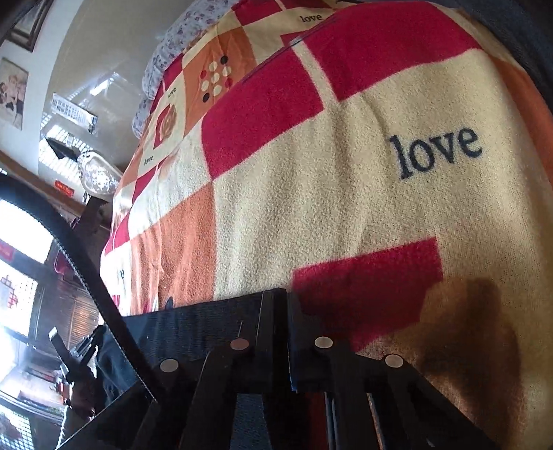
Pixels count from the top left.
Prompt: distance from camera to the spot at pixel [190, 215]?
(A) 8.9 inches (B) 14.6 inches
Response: A

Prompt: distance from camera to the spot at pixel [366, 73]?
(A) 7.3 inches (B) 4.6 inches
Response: B

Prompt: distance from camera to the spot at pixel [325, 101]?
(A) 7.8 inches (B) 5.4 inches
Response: B

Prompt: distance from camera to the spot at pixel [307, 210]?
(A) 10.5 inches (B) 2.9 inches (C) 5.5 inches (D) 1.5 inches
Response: C

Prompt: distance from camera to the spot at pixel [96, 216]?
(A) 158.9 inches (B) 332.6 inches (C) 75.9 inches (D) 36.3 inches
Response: C

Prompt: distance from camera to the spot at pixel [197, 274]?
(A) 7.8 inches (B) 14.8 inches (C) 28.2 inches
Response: A

